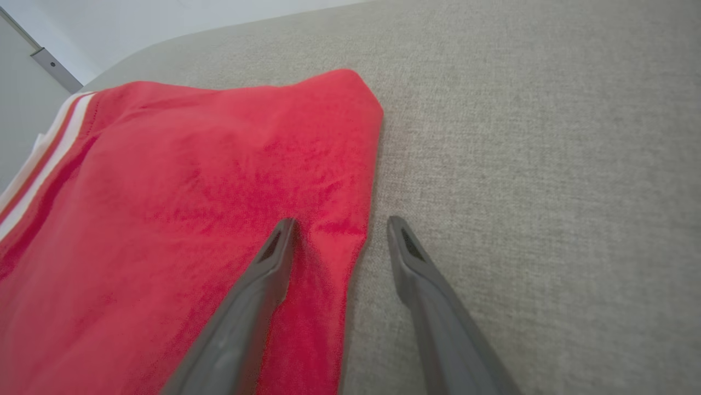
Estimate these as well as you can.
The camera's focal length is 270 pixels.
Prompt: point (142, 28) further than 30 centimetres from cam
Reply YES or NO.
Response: YES

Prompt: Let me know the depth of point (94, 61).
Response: 76.0 centimetres

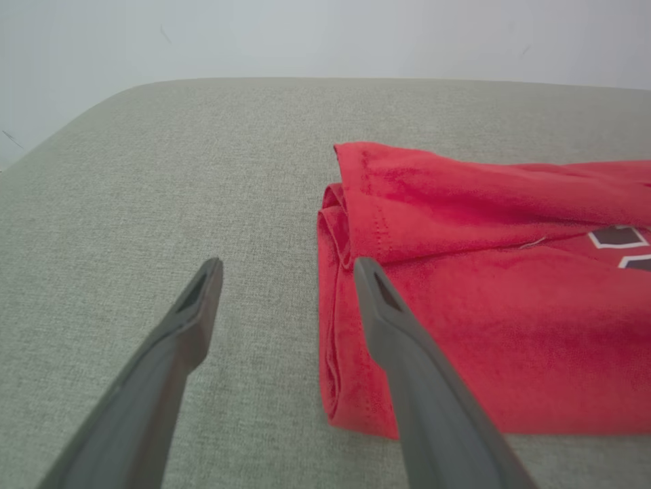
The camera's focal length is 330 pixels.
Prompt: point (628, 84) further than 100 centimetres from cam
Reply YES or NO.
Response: NO

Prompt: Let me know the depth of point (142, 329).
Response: 14.8 centimetres

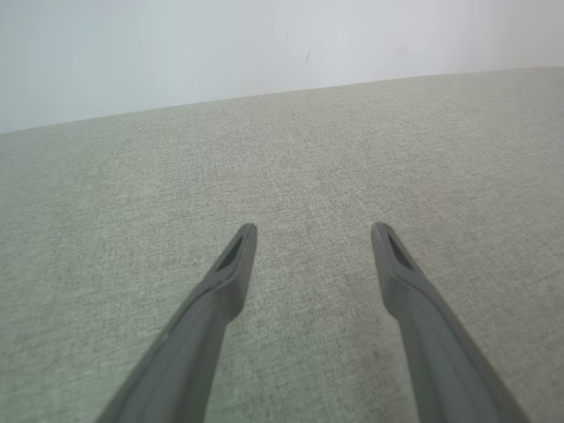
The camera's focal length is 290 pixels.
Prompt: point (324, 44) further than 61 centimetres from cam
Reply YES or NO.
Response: NO

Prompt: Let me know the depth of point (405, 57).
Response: 52.2 centimetres

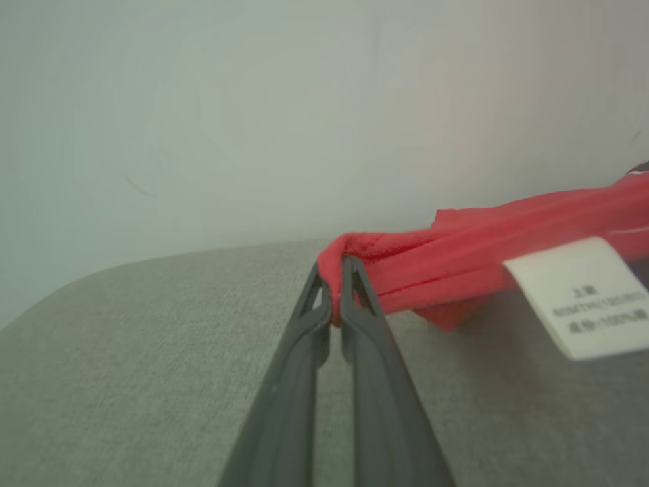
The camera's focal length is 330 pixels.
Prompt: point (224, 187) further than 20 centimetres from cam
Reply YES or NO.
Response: YES

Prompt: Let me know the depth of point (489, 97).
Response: 32.5 centimetres

